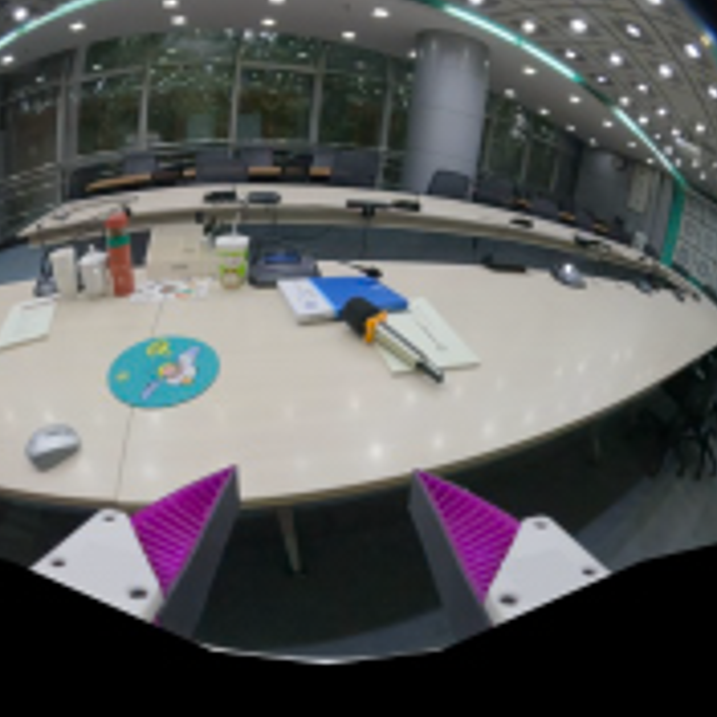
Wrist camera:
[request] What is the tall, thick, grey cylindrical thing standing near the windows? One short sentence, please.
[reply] It is a structural column.
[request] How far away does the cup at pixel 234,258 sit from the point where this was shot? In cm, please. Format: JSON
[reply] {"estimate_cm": 84.2}
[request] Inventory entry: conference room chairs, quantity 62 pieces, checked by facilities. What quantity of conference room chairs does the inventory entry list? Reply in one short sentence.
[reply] The entry lists 62 pieces.
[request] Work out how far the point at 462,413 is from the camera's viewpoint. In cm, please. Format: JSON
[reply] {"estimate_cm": 62.2}
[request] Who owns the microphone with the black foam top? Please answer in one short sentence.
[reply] The photo can't tell me who owns the microphone.
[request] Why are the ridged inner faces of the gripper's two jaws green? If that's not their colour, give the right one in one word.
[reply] Purple
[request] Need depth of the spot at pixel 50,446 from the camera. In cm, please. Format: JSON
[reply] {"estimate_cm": 35.4}
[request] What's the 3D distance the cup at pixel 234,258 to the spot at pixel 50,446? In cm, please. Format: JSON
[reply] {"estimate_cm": 63.6}
